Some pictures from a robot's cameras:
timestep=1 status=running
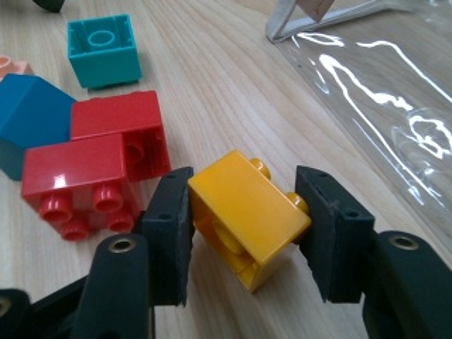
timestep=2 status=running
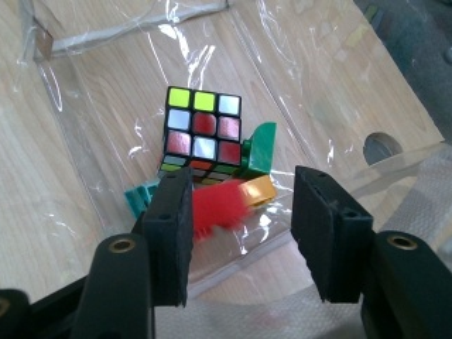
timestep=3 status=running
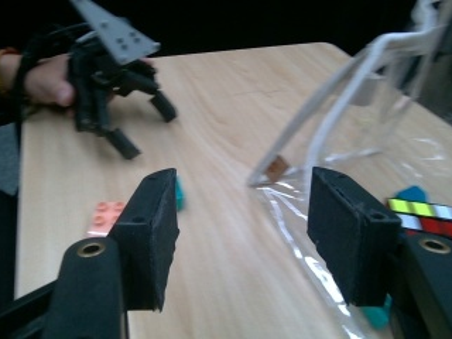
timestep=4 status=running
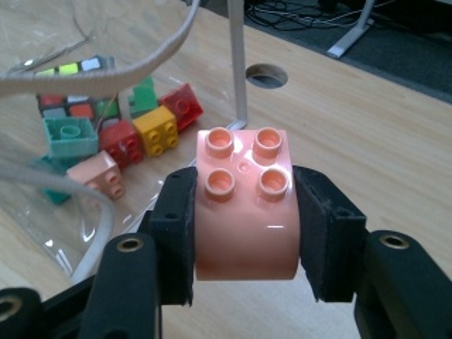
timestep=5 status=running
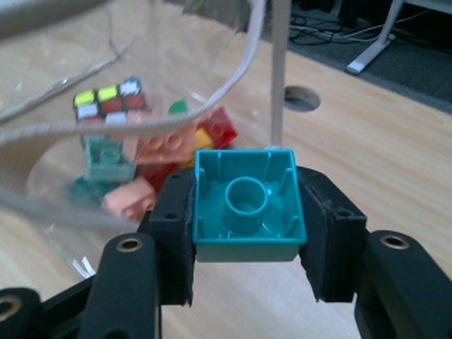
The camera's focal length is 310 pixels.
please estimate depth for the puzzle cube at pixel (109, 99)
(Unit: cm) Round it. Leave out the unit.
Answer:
24
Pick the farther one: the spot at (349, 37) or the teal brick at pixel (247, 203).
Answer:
spot at (349, 37)
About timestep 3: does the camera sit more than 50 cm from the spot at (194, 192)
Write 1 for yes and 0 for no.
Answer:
0
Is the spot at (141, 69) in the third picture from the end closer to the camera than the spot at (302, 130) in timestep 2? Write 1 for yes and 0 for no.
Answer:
0
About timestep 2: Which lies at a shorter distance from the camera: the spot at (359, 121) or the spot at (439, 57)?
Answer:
spot at (359, 121)
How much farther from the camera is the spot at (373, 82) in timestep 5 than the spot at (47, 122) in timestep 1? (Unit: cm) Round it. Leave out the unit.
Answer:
138
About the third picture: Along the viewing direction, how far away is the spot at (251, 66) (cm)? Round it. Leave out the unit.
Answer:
56
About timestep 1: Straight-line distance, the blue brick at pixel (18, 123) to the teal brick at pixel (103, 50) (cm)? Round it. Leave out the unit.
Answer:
6
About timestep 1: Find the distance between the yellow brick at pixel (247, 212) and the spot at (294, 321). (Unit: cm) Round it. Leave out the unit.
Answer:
5
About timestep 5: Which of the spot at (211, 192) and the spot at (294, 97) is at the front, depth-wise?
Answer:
spot at (211, 192)
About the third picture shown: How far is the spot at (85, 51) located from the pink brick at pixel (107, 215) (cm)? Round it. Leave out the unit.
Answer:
17
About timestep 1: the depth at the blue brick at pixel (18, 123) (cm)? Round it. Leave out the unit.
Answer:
11
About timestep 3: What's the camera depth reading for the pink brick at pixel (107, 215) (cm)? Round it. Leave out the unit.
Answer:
28
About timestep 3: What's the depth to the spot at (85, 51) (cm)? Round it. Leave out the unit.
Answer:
32
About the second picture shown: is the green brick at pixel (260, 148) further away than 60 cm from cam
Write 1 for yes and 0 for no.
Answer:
0
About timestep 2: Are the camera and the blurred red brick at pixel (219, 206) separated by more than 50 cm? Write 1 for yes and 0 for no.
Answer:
0
